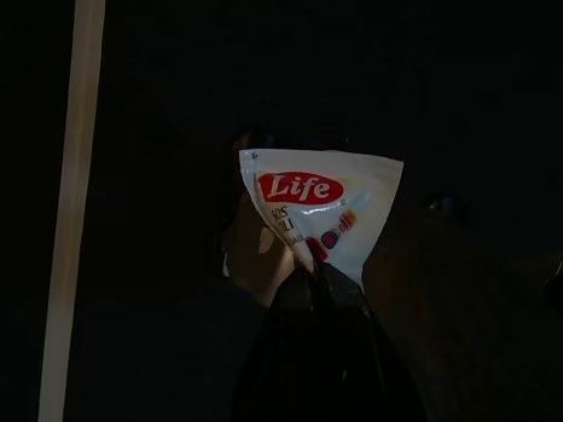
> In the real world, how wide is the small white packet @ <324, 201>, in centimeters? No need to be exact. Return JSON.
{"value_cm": 4}
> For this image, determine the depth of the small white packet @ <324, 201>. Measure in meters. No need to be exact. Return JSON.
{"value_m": 0.12}
